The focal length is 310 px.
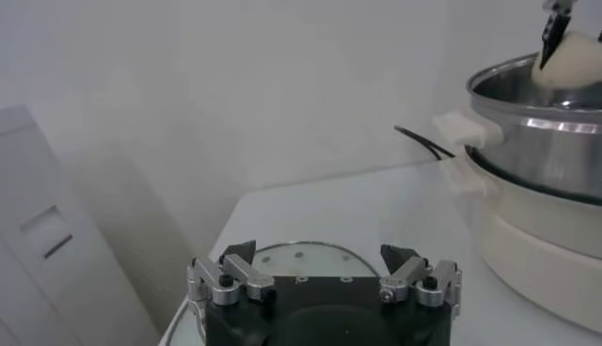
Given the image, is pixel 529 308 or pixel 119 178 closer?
pixel 529 308

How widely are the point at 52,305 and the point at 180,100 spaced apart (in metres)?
0.466

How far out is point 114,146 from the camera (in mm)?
731

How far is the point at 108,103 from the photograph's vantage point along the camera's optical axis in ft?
2.262

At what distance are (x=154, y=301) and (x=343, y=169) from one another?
71.4cm

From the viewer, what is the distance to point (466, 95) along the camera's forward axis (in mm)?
625

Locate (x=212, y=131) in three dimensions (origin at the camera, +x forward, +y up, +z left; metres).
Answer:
(0.700, 0.098, 0.205)

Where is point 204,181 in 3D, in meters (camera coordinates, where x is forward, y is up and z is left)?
(0.754, -0.018, 0.239)

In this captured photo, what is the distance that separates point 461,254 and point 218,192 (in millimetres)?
548

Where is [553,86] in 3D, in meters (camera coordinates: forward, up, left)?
(0.359, 0.102, -0.294)

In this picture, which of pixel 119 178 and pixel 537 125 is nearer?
pixel 537 125

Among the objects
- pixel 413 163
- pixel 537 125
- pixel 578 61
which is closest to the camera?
pixel 537 125

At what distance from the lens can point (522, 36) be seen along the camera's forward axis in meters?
0.571

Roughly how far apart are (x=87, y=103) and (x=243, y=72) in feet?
1.210

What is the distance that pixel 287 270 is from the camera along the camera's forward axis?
0.467 meters

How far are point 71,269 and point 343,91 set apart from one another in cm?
66.4

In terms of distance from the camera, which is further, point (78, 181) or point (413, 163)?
point (78, 181)

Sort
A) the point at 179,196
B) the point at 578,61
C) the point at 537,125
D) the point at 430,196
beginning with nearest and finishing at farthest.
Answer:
the point at 537,125 < the point at 578,61 < the point at 430,196 < the point at 179,196

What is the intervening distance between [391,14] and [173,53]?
44.1cm

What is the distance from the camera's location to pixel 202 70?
645 mm

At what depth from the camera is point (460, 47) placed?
590 millimetres

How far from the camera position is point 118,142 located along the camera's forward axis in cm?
72.7

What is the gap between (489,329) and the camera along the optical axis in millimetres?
324
